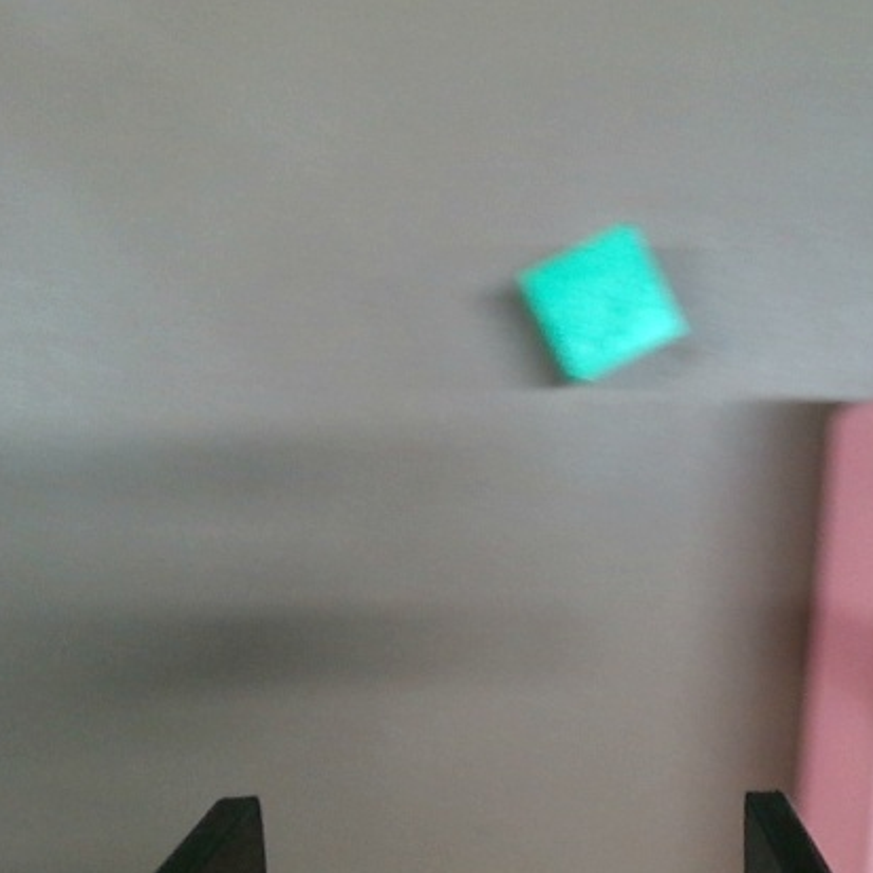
**the green cube at (603,305) broader than 9cm**
no

**What distance separates the green cube at (603,305) from the camera?**
33.1cm, roughly.

